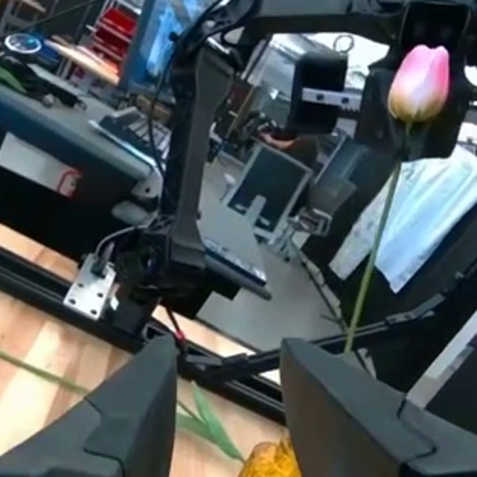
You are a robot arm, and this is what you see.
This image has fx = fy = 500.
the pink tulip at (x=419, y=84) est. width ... 1.3 inches
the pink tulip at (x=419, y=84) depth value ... 12.4 inches
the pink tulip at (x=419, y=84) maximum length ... 2.0 inches
